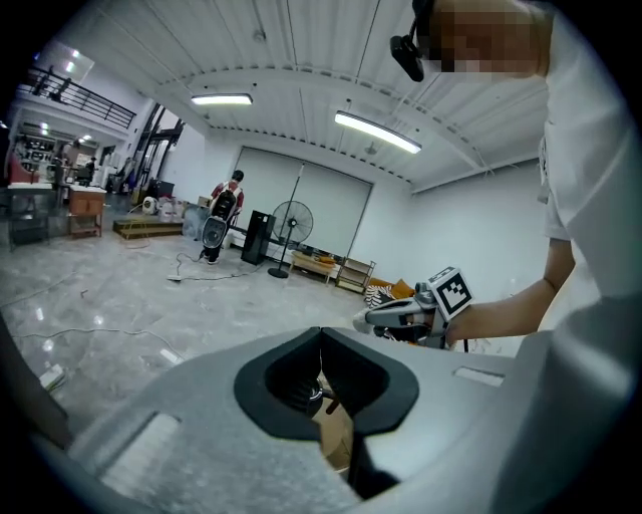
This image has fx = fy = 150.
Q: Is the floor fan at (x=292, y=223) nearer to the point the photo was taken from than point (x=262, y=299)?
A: No.
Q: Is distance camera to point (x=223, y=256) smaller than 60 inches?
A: No.
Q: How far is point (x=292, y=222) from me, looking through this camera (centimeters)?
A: 280.6 centimeters.
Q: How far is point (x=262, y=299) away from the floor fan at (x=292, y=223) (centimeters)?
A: 152.4 centimeters.
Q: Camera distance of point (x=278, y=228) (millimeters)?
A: 2946 millimeters.
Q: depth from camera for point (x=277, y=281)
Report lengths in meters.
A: 2.577 meters.
